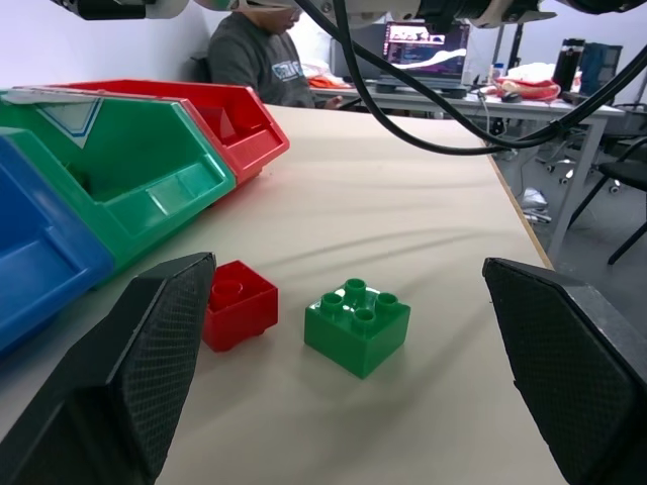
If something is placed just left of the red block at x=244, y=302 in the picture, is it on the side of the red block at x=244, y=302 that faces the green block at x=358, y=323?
no
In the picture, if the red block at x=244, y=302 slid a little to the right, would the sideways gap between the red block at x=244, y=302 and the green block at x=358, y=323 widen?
no
